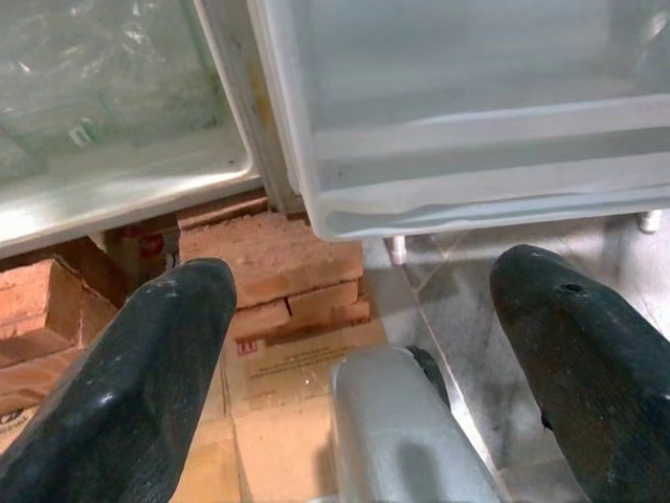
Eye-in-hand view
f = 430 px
(1) which one is more distant the spot at pixel (265, 458) or the spot at pixel (388, 65)
Solution: spot at pixel (265, 458)
(2) If you measured from the camera, would the spot at pixel (507, 441) or the spot at pixel (41, 34) be closer?
Solution: spot at pixel (41, 34)
(3) ok so the spot at pixel (576, 179) and the spot at pixel (247, 407), which one is further away from the camera in this shot
Solution: spot at pixel (247, 407)
